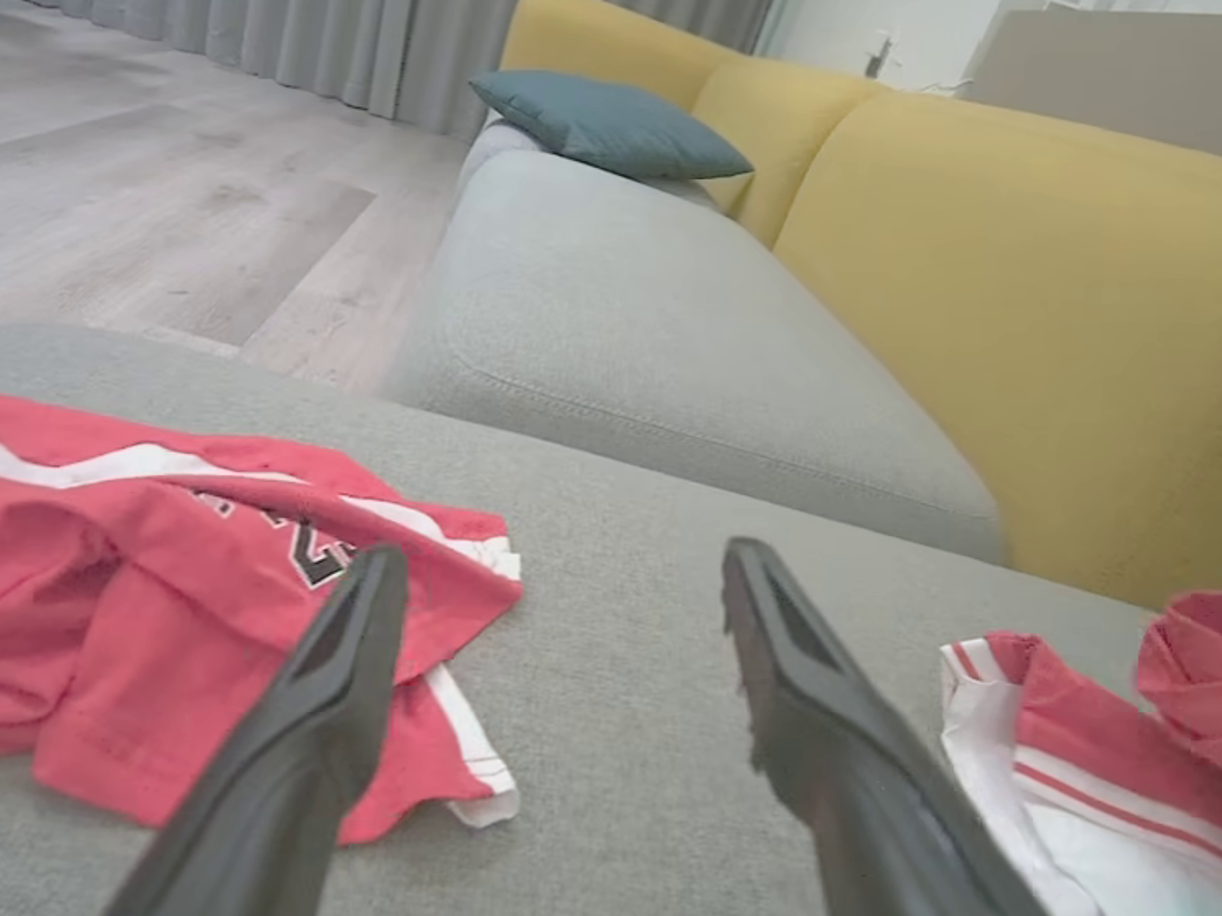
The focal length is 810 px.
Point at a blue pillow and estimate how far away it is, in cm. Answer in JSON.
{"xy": [599, 122], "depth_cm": 159.0}
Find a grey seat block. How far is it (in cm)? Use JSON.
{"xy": [620, 336], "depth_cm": 69.7}
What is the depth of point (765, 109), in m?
1.846
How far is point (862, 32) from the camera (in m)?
2.238
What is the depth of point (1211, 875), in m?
0.254
